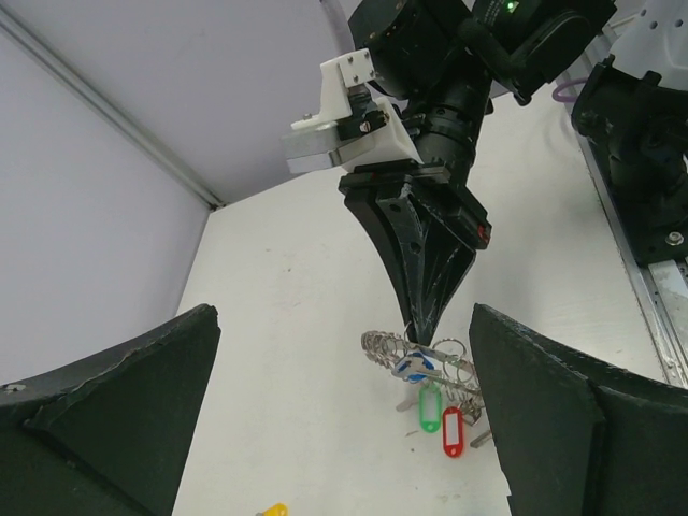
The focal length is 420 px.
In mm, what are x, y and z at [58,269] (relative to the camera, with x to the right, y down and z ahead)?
(-435, 11, 635)

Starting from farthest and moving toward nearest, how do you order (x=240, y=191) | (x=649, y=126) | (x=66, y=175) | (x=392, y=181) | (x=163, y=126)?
(x=240, y=191) > (x=163, y=126) > (x=66, y=175) > (x=649, y=126) > (x=392, y=181)

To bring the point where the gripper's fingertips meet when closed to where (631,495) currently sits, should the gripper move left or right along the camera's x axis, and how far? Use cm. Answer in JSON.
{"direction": "right", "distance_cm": 4.6}

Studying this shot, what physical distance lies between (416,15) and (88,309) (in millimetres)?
645

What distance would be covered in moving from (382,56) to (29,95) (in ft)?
2.22

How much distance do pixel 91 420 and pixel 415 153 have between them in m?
0.22

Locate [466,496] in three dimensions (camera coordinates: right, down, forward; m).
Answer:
(0.112, 0.215, 0.383)

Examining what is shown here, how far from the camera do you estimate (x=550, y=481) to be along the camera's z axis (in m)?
0.09

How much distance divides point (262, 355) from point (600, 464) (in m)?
0.57

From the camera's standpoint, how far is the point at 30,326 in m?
0.58

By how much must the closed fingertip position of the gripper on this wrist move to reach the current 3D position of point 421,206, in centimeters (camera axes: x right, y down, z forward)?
(4.8, -5.2, 11.4)

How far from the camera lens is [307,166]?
237 millimetres

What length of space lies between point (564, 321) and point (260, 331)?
41.2cm

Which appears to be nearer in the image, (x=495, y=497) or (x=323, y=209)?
(x=495, y=497)

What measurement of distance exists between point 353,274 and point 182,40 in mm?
466

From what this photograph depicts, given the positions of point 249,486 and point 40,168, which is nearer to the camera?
point 249,486

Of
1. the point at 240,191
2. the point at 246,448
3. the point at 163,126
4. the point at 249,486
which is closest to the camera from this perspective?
the point at 249,486

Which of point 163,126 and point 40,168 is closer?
point 40,168

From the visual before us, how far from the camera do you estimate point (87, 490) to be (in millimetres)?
75

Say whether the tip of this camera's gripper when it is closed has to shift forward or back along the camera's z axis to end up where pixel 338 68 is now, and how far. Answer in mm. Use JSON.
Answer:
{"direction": "forward", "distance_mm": 58}

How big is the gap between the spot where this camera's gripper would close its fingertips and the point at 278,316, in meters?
0.50

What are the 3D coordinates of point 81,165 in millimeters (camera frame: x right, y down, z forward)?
(-448, -166, 710)

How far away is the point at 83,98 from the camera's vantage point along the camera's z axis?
2.448ft

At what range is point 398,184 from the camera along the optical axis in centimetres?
25.4

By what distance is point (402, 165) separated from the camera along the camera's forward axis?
259mm

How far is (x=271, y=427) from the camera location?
53.3cm

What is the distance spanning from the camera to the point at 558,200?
0.50 m
